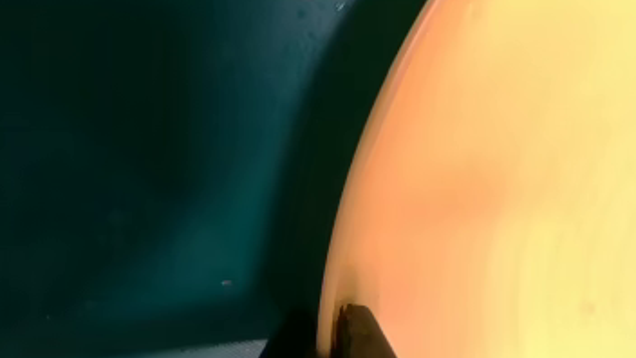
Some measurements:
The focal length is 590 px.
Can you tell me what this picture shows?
A close-up of a smooth, peach and pale yellow object with a curved rim against a dark teal surface, with dark gripper tips at the bottom edge.
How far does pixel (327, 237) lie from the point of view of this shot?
0.098 m
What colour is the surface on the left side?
Dark teal
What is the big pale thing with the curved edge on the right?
It looks like part of a round plate or a similar smooth disc, seen very close up.
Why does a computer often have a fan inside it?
The fan moves air over the hot parts to keep them from overheating.
